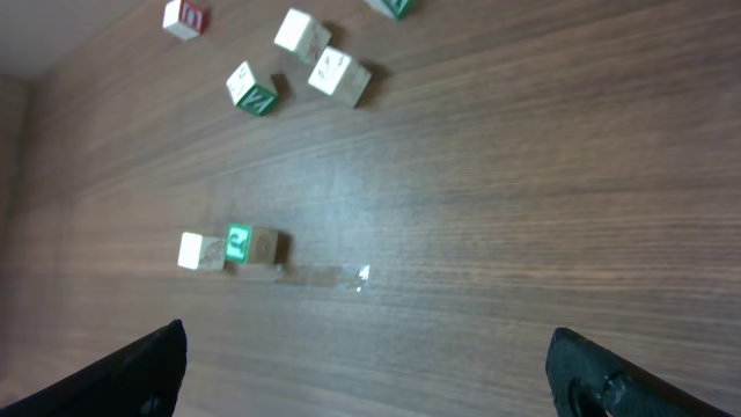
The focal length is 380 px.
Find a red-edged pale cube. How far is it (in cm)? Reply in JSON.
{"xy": [183, 19], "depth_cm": 41.9}
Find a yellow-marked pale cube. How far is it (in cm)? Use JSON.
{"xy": [202, 248], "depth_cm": 33.3}
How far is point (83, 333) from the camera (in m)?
0.48
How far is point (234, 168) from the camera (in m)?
0.37
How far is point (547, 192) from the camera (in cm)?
21.5
